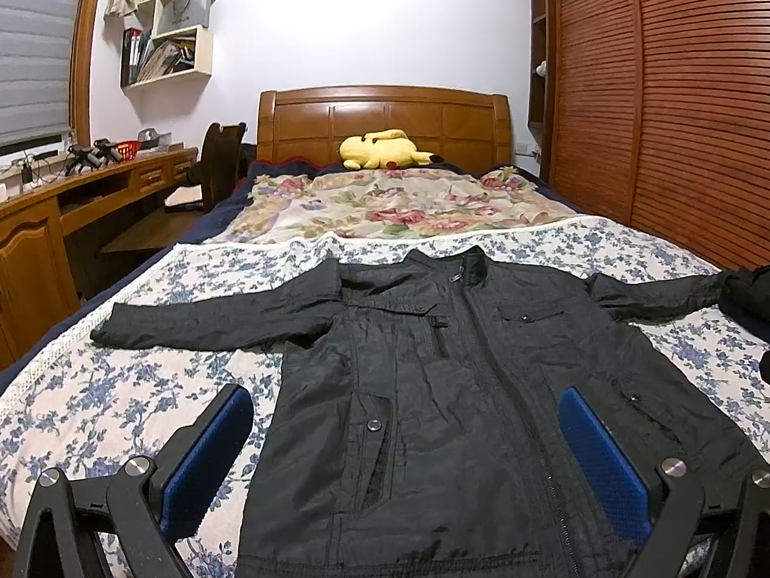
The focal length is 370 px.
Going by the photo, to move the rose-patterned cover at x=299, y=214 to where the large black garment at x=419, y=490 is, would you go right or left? Right.
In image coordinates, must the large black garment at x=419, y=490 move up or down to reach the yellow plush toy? Up.
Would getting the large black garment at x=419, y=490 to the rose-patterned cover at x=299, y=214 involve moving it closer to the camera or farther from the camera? Farther.
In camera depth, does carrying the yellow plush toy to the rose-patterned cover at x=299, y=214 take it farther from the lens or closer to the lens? Closer.
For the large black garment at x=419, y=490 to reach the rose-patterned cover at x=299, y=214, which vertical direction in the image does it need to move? Up.
